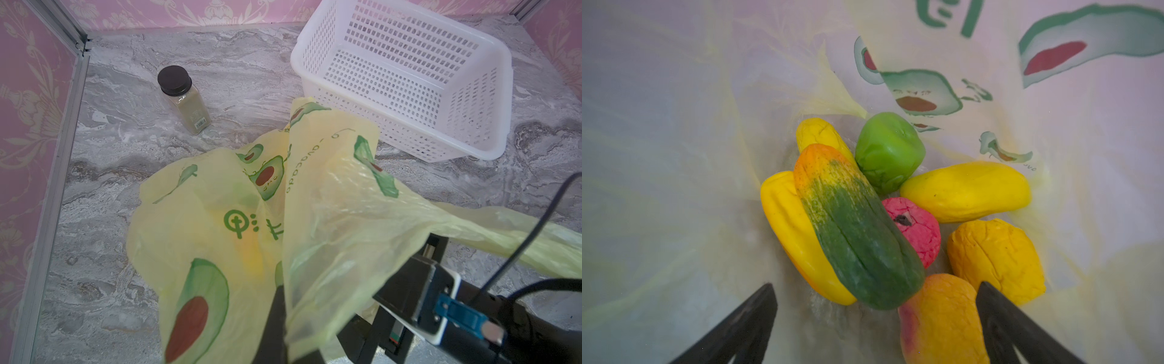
fingertip distance (the fruit @ [966, 189]) (millimetres)	132
